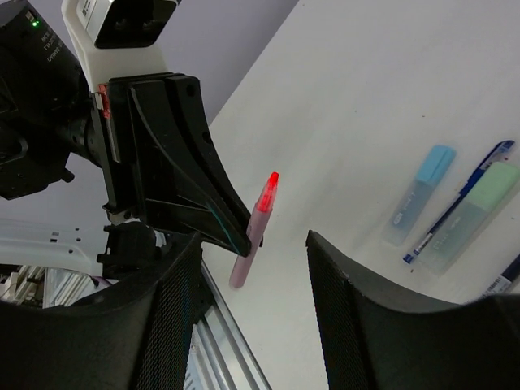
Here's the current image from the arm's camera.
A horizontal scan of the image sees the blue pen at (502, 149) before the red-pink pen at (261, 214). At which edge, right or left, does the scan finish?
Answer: left
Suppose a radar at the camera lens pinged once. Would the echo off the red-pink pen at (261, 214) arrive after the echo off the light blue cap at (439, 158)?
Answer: no
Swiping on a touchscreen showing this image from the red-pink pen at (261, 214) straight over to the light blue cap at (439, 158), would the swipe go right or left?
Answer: right
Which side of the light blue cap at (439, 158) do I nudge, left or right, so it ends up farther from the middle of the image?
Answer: left
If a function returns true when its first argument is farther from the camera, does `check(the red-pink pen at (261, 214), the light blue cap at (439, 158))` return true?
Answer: no
